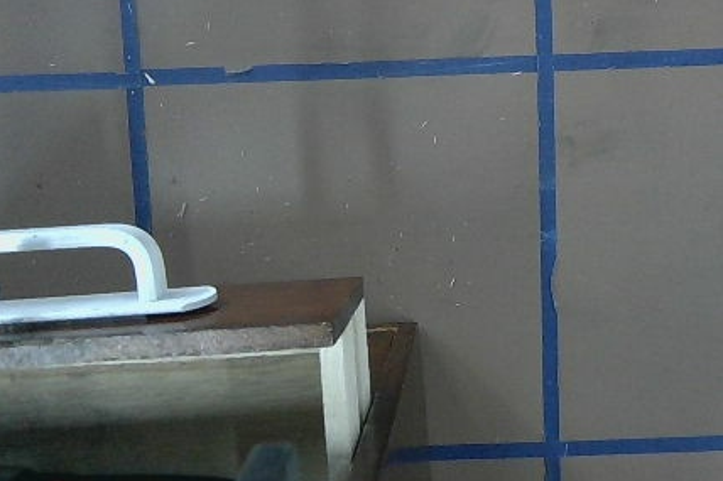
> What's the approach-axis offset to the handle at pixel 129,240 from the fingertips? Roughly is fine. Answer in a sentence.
Along the tool axis, the handle at pixel 129,240 sits beyond the tool tip by 19 centimeters.
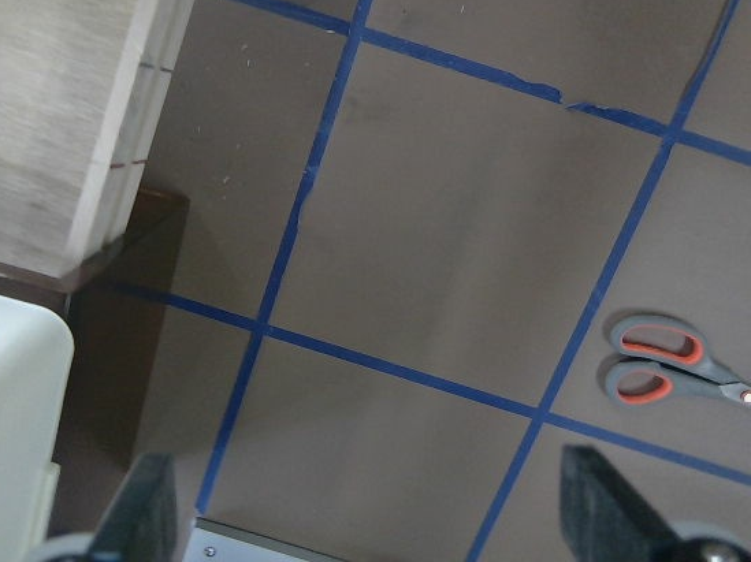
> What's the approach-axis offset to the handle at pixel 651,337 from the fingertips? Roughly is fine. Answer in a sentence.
Along the tool axis, the handle at pixel 651,337 sits beyond the tool tip by 33 centimeters.
